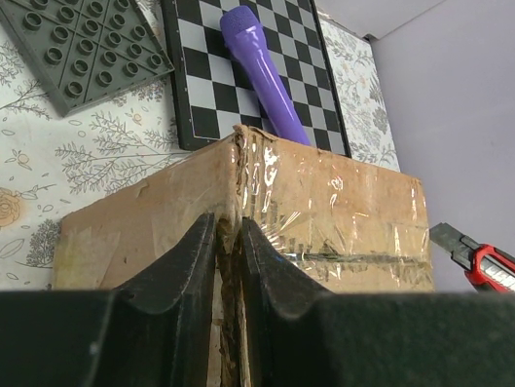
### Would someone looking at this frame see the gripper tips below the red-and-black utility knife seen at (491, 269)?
no

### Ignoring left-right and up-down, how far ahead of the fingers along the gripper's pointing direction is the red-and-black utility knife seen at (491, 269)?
3.6 centimetres

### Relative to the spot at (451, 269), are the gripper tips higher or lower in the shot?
higher

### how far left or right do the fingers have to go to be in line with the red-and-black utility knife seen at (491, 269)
17.5 centimetres right

